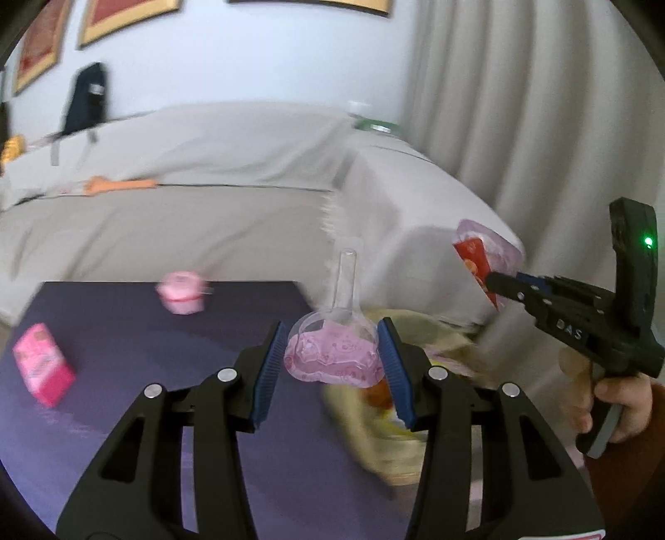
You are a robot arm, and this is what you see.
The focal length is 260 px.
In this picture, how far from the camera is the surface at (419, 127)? 0.806 m
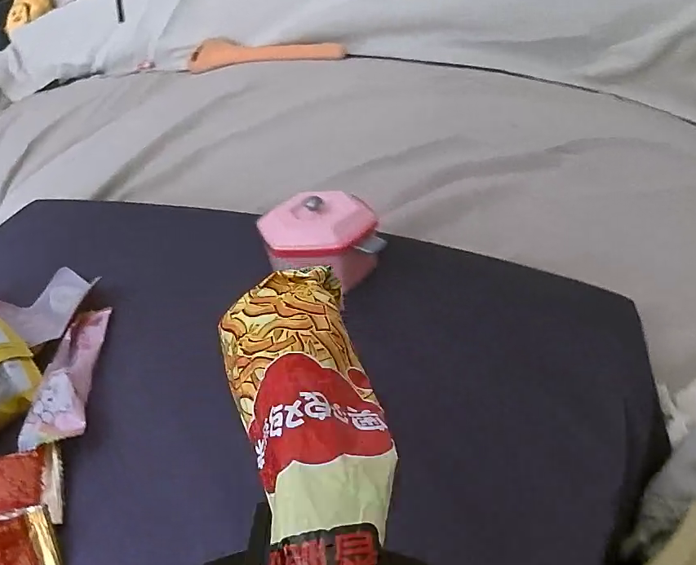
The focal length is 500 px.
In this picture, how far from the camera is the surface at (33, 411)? 0.209 m
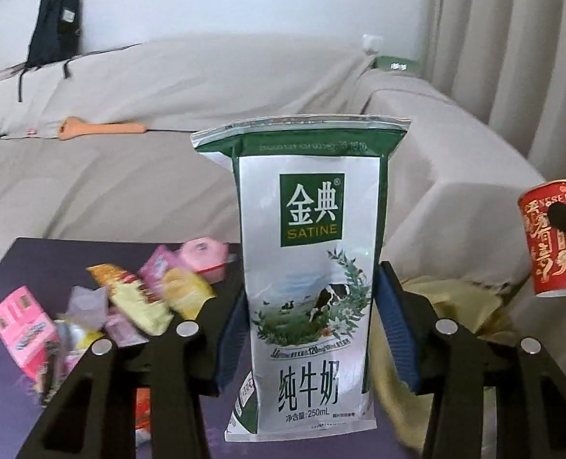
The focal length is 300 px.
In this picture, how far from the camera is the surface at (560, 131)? 0.335 m
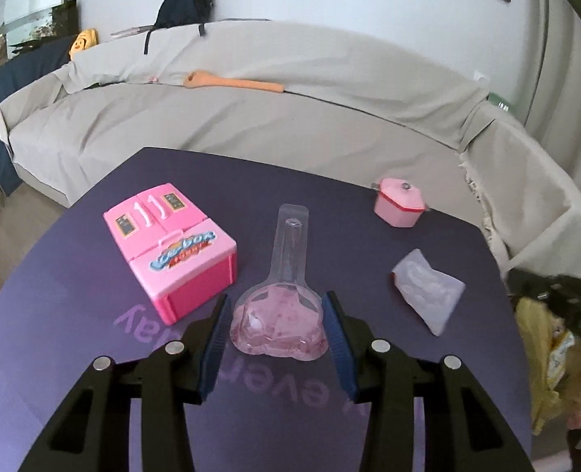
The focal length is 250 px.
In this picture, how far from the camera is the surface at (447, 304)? 0.203 m
